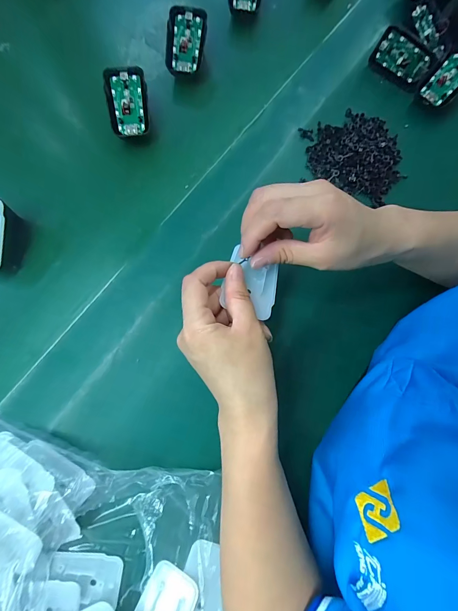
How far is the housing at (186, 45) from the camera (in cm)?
34.2
